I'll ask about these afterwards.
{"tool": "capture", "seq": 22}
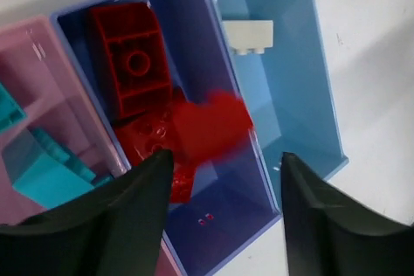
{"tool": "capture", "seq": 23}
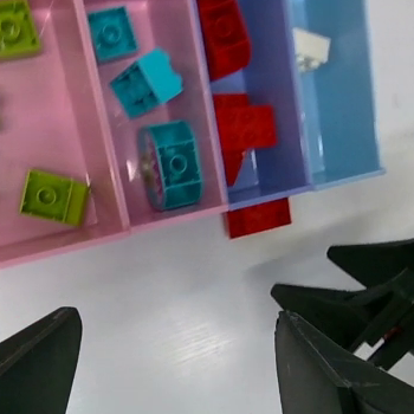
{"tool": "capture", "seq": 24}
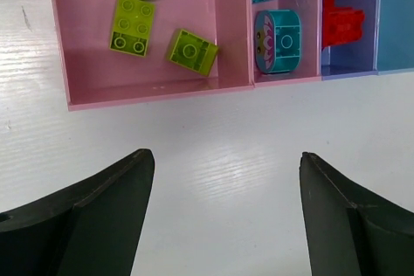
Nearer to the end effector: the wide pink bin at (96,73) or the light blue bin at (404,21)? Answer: wide pink bin
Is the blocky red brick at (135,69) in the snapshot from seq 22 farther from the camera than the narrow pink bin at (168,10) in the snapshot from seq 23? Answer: No.
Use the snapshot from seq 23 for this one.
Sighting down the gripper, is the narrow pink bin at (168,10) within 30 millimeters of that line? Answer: Yes.
